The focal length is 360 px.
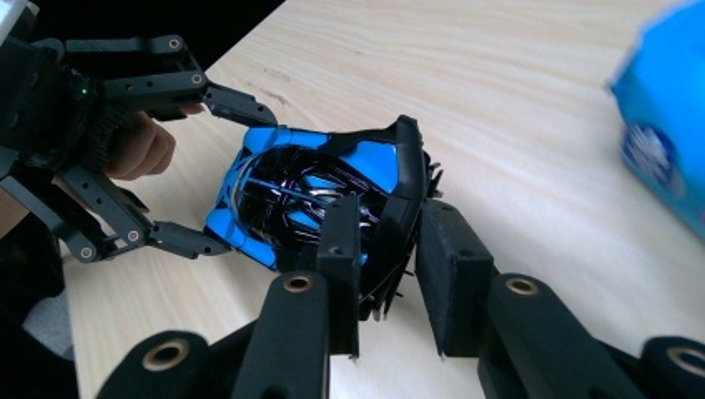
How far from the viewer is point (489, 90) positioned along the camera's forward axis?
24.9 cm

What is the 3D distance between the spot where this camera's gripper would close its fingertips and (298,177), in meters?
0.055

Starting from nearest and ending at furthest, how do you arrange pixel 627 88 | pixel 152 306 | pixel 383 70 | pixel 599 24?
pixel 627 88
pixel 599 24
pixel 152 306
pixel 383 70

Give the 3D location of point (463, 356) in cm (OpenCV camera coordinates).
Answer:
(2.4, 3.4, 7.8)

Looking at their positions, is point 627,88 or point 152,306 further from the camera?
point 152,306

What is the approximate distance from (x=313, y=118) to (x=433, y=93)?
0.105 metres

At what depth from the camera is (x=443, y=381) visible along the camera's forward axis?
16.2 centimetres

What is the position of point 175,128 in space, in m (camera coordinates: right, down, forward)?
(-0.207, -0.083, 0.423)

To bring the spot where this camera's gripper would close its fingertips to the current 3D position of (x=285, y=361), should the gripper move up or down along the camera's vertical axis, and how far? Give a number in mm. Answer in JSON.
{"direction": "down", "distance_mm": 16}

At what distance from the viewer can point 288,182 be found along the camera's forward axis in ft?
0.512

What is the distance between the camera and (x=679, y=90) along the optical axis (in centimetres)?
13.5

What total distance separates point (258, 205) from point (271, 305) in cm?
10.3

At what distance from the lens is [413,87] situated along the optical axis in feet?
0.933

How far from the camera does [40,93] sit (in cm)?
16.5

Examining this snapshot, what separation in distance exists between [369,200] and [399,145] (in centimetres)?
2.2

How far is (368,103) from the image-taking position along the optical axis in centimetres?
29.7

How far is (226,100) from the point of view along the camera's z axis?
0.188m

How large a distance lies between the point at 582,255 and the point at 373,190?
0.365ft

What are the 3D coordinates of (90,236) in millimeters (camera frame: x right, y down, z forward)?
(-128, 18, 175)

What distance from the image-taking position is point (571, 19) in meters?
0.255

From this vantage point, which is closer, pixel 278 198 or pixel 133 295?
pixel 278 198

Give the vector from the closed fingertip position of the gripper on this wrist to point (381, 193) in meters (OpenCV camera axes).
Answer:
(0.001, -0.008, 0.011)

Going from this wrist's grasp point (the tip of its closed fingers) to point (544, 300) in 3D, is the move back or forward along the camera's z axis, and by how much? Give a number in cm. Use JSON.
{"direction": "back", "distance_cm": 4.9}

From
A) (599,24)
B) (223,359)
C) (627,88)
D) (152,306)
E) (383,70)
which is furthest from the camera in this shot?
(383,70)

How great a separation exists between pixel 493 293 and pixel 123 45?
0.205 metres

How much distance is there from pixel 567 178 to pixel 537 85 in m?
0.077

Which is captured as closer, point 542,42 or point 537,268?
point 537,268
